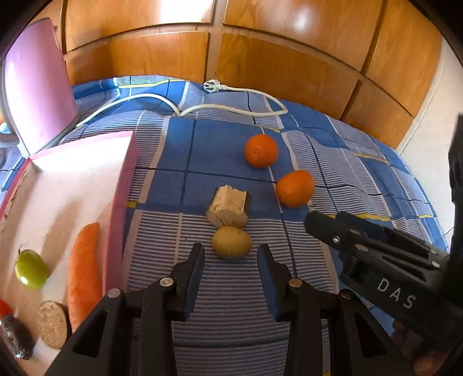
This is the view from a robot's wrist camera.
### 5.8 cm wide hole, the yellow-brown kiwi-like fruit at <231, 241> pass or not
Yes

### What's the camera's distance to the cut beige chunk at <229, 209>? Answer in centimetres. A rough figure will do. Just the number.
13

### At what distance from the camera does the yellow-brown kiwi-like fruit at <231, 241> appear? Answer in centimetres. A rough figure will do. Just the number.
12

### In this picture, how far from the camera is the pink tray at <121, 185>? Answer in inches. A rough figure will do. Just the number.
5

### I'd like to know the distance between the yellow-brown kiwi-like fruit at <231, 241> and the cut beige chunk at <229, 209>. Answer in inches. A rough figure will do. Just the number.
1

